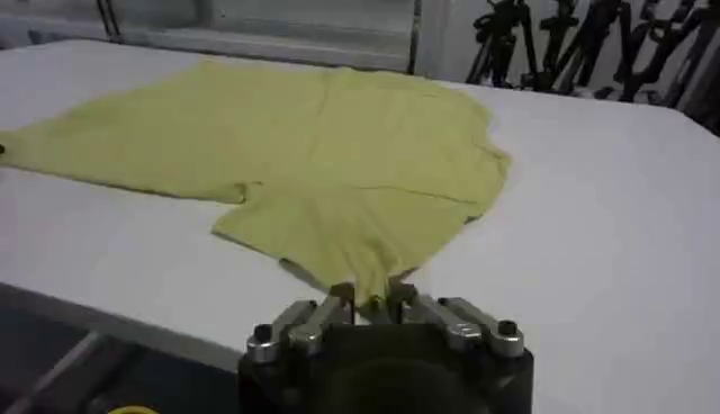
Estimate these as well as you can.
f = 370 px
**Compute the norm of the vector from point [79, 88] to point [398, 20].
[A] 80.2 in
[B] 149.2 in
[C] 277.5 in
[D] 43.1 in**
[D]

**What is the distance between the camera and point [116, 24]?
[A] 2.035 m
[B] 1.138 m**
[B]

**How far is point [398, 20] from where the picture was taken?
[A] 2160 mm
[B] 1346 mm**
[B]

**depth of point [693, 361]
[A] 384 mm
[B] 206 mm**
[B]

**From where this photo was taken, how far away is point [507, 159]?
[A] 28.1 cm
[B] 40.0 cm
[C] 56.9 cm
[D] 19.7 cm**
[B]

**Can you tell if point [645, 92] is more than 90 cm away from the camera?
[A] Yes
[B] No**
[A]

